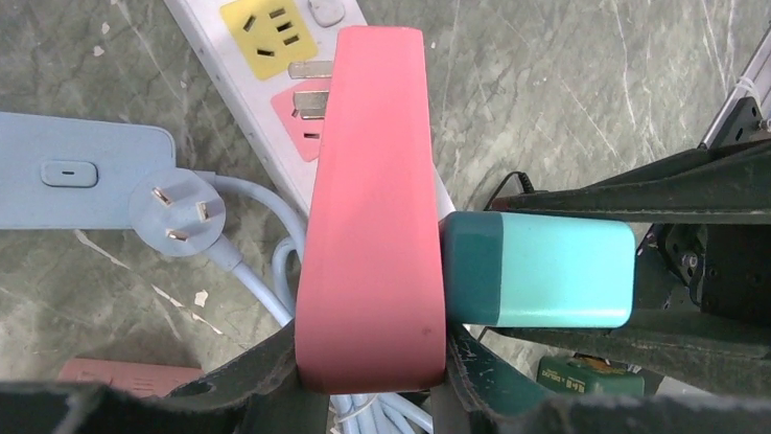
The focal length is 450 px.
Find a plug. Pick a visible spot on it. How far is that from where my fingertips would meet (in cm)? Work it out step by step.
Where the fingertips would meet: at (384, 306), depth: about 14.9 cm
Plug: at (538, 269), depth: about 10.2 cm
Forward = object depth - fingertip depth = 10.2 - 14.9 = -4.7 cm
Right of the fingertips: about 3.7 cm
Down from the fingertips: about -1.4 cm
Distance = sqrt(forward^2 + right^2 + down^2) = sqrt((-4.7)^2 + 3.7^2 + (-1.4)^2) = 6.1 cm
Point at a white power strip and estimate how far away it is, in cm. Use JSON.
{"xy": [249, 36], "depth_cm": 20.1}
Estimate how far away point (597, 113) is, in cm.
35.6
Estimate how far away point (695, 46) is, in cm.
41.2
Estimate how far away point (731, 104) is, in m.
0.448
